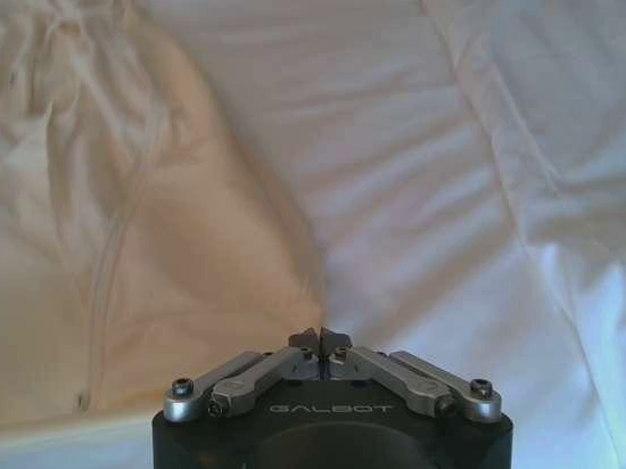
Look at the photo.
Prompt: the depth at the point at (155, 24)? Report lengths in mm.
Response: 533

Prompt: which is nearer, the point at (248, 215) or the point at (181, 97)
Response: point at (248, 215)

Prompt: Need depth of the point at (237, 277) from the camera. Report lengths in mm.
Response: 315

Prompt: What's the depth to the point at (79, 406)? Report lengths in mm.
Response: 269

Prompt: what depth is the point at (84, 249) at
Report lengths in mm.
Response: 328

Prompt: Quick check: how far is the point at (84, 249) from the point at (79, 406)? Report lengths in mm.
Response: 115

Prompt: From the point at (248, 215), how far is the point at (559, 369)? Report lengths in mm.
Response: 239

